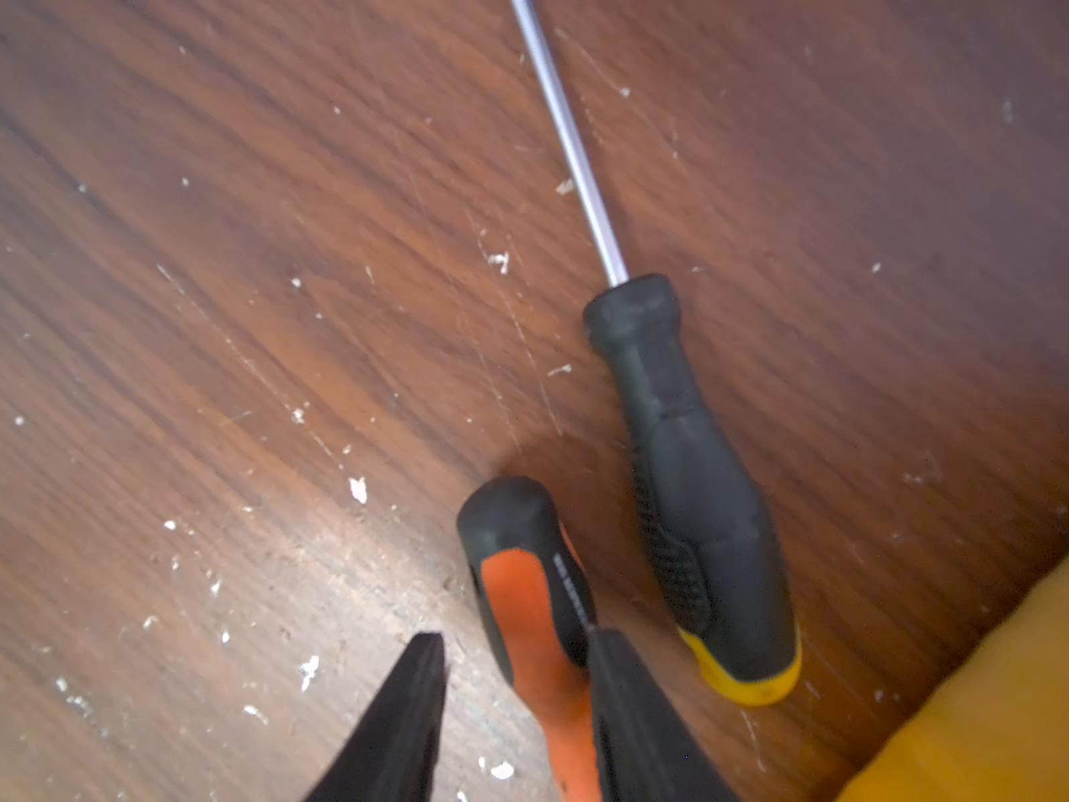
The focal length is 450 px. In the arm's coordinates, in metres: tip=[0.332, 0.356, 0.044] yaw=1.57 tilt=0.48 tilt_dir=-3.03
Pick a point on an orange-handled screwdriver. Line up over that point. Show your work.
Orange-handled screwdriver: at (529, 605)
Where the gripper would land: (499, 659)
Offset right in the picture ≈ 0.006 m
Offset up in the picture ≈ 0.011 m
Picture right, in the arm's axes = (cos(yaw), sin(yaw)) = (cos(1.57), sin(1.57)) = (0.001, 1.000)
Picture up, in the arm's axes = (-sin(yaw), cos(yaw)) = (-1.000, 0.001)
Move = offset right × picture right + offset up × picture up = 0.006 × (0.001, 1.000) + 0.011 × (-1.000, 0.001) = (-0.011, 0.006) m
Goal = tip + move = (0.332, 0.356) + (-0.011, 0.006) = (0.321, 0.362) m
Distance to move = √((-0.011)² + 0.006²) = 0.013 m
Lined up already (within 0.02 m)? 0.013 < 0.02, so yes
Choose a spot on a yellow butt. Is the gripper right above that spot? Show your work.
Yellow butt: at (756, 688)
Where the gripper would land: (499, 659)
Offset right in the picture ≈ 0.053 m
Offset up in the picture ≈ -0.004 m
Picture right, in the arm's axes = (cos(yaw), sin(yaw)) = (cos(1.57), sin(1.57)) = (0.001, 1.000)
Picture up, in the arm's axes = (-sin(yaw), cos(yaw)) = (-1.000, 0.001)
Move = offset right × picture right + offset up × picture up = 0.053 × (0.001, 1.000) + (-0.004) × (-1.000, 0.001) = (0.004, 0.053) m
Goal = tip + move = (0.332, 0.356) + (0.004, 0.053) = (0.336, 0.409) m
Distance to move = √(0.004² + 0.053²) = 0.053 m
Lined up (within 0.02 m)? 0.053 ≥ 0.02, so no
